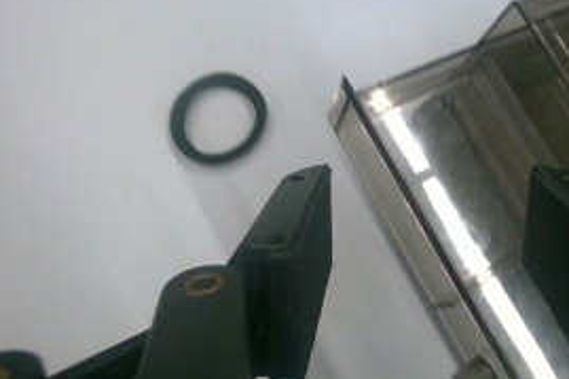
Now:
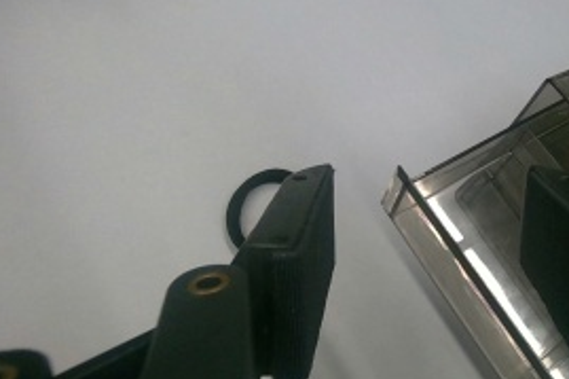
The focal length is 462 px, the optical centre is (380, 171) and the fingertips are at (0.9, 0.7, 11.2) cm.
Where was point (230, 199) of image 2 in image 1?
[175, 100]
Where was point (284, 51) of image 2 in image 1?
out of view
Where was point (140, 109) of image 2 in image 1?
out of view
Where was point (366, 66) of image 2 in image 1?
out of view
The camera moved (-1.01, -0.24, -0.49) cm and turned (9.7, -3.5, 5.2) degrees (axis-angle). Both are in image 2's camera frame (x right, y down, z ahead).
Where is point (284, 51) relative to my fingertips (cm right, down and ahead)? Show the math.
Match in image 1: out of view, so can't triangulate
Depth by eye ≈ 29.1 cm
Right of the camera = (x − centre x) × depth ÷ focal length = (284 − 380) × 29.1 ÷ 462 = -6.0 cm
Down from the camera = (y − centre y) × depth ÷ focal length = (51 − 171) × 29.1 ÷ 462 = -7.6 cm
From the fingertips = (right, down, depth) − fingertips = (-6.0, -7.6, 29.1) − (0.9, 0.7, 11.2) = (-6.9, -8.3, 17.9) cm
If I closed now, would that point be between the fingertips? no
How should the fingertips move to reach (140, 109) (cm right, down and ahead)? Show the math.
Match in image 1: out of view, so can't triangulate
Depth by eye ≈ 24.5 cm
Right of the camera = (x − centre x) × depth ÷ focal length = (140 − 380) × 24.5 ÷ 462 = -12.7 cm
Down from the camera = (y − centre y) × depth ÷ focal length = (109 − 171) × 24.5 ÷ 462 = -3.3 cm
From the fingertips = (right, down, depth) − fingertips = (-12.7, -3.3, 24.5) − (0.9, 0.7, 11.2) = (-13.6, -4.0, 13.3) cm
If I closed now, would that point be between the fingertips? no
